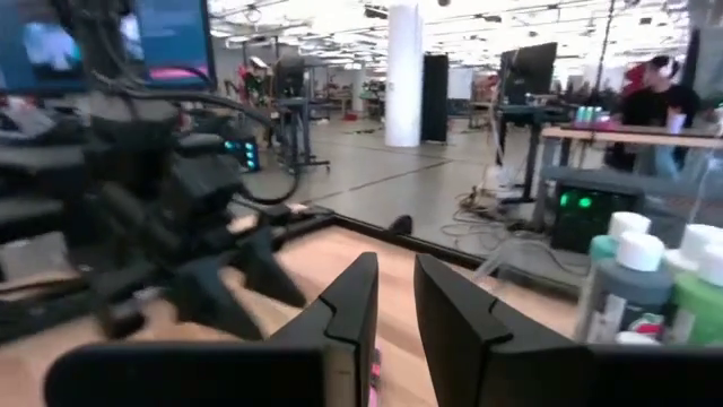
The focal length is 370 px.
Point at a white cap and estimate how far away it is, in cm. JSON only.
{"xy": [641, 249], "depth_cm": 26.5}
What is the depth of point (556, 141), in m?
3.155
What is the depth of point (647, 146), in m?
2.810
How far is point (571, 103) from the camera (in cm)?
315.7
